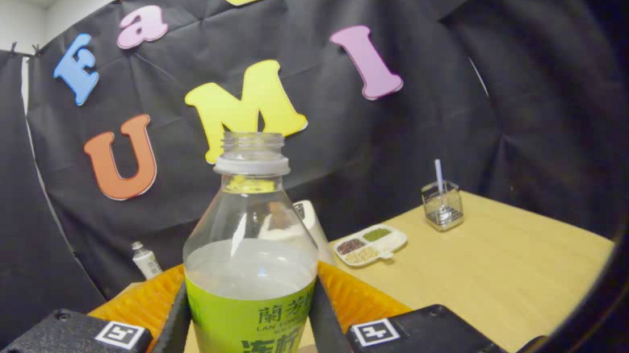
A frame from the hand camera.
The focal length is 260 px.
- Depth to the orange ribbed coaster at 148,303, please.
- 83mm.
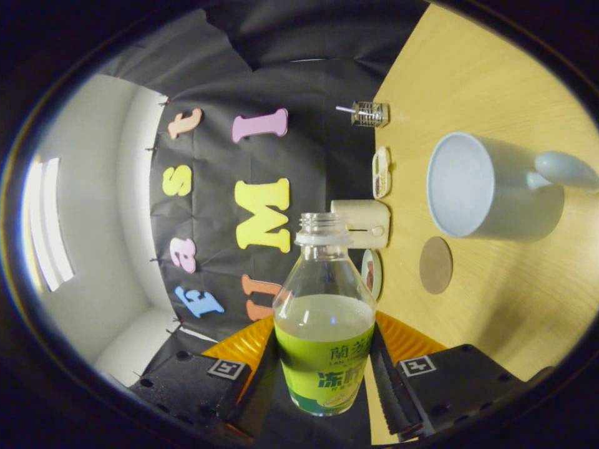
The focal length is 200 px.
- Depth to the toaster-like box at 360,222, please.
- 489mm.
